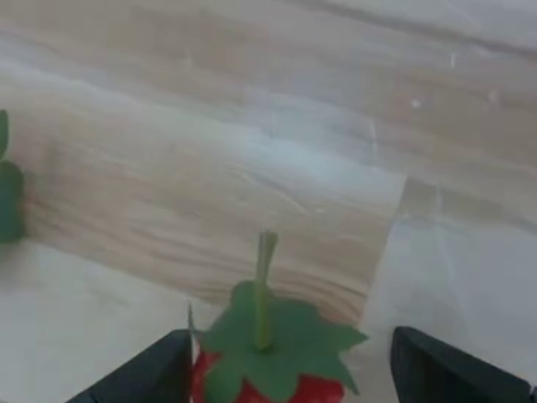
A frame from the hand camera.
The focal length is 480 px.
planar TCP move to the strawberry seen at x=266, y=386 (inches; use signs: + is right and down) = -0.3, 0.1
